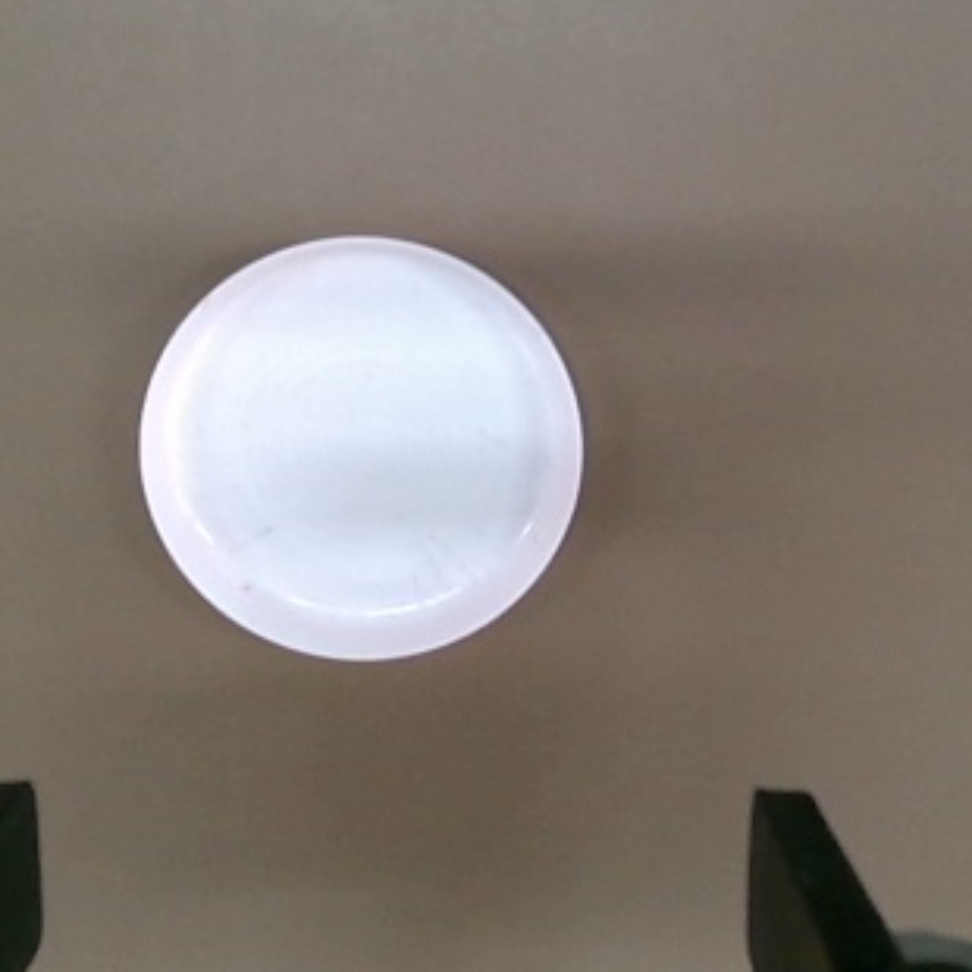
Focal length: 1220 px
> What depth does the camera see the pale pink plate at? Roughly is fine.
around 53 centimetres
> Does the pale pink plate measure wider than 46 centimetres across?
no
